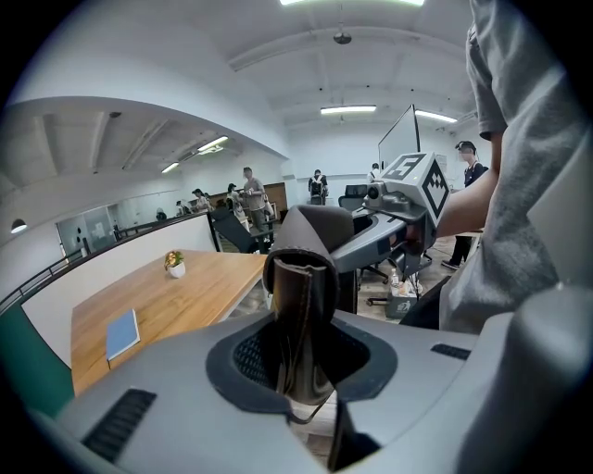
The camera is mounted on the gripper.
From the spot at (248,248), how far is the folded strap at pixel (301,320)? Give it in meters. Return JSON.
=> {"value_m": 1.650}
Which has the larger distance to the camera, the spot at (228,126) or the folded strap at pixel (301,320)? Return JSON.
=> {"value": "spot at (228,126)"}
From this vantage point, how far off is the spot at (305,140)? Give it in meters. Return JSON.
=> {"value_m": 3.875}
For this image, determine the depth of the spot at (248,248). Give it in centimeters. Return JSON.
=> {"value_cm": 162.1}
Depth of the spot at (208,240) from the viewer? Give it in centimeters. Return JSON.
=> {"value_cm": 145.5}
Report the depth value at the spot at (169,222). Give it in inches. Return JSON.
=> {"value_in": 39.5}
